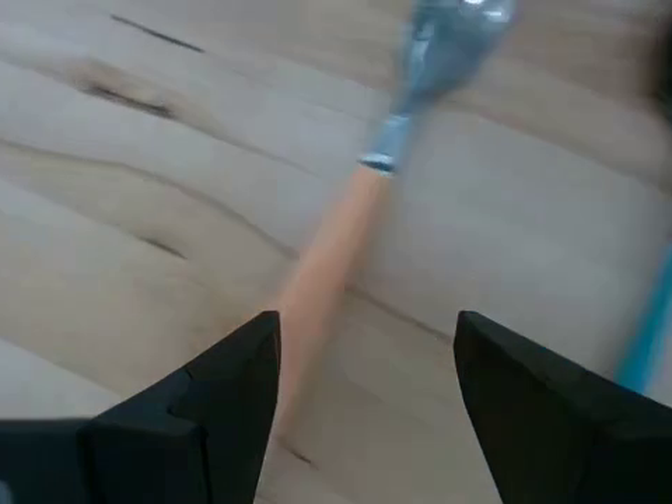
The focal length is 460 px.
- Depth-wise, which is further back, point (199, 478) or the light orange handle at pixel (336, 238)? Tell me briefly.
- The light orange handle at pixel (336, 238), by depth.
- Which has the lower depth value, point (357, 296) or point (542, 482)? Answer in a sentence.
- That would be point (542, 482).
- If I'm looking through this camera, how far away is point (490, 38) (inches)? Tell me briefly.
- Depth: 5.2 inches.
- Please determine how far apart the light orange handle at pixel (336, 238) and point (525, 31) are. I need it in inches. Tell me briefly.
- Straight line: 3.2 inches.
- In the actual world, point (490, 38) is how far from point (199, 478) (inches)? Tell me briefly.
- Approximately 5.3 inches.
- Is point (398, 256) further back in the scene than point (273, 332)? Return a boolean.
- True
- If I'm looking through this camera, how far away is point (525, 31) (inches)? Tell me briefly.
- Roughly 5.2 inches.
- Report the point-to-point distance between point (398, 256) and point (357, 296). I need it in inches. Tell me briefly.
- Roughly 0.6 inches in a straight line.
